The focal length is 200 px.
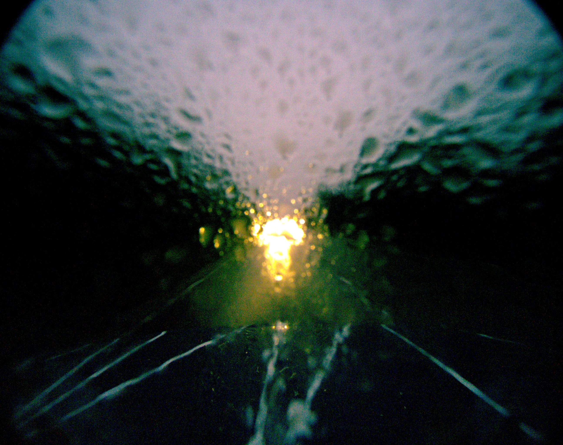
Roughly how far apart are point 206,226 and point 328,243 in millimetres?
17038

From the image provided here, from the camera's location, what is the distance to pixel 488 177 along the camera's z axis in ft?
38.3

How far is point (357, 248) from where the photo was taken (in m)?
11.7

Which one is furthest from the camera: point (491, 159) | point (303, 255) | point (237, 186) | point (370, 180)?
point (237, 186)

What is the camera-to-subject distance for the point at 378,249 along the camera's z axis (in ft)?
35.5

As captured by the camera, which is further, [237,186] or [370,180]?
[237,186]

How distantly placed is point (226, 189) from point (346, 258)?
58.7 m

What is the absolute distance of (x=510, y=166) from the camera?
9880 millimetres

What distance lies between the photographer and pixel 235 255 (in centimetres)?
1057

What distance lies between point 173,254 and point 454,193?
22689 mm

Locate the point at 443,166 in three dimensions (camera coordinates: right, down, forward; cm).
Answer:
(1098, -399, 1346)

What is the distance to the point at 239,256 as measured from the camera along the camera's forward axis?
10.2 meters

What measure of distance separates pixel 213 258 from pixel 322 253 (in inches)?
215

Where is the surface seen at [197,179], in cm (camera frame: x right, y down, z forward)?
(-1840, -966, 4256)

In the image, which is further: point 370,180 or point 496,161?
point 370,180

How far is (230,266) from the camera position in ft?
25.6

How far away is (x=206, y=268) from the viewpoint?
7.90m

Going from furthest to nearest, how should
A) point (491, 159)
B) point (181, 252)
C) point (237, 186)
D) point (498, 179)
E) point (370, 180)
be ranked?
point (237, 186) > point (370, 180) > point (181, 252) > point (498, 179) > point (491, 159)

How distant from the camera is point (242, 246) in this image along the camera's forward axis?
46.8 ft

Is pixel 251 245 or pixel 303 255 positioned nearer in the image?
pixel 303 255

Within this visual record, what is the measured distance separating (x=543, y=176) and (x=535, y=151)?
256 centimetres

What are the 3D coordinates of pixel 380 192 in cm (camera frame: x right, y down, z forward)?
(1056, -347, 2144)

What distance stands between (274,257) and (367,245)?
6746 mm
